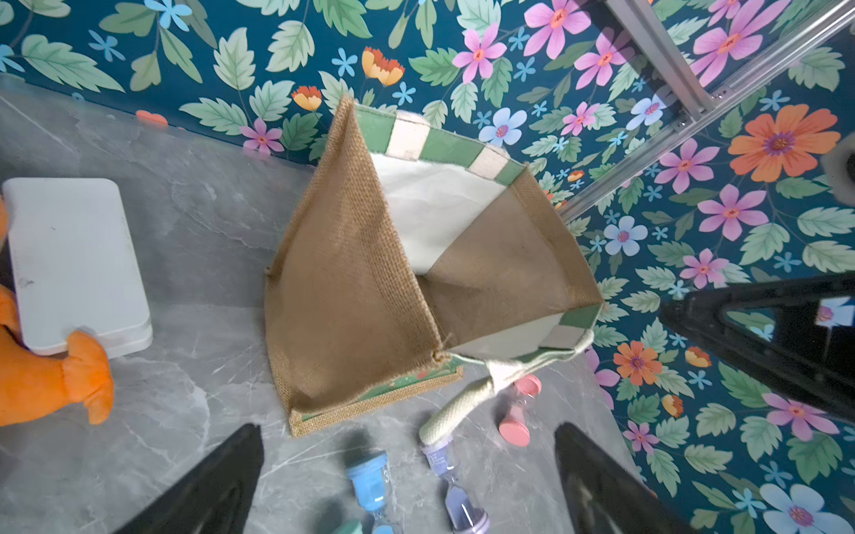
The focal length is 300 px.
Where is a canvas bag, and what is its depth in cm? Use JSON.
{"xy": [429, 262], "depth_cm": 47.4}
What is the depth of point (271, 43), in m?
0.357
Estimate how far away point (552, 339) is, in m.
0.266
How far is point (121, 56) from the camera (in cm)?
33.2
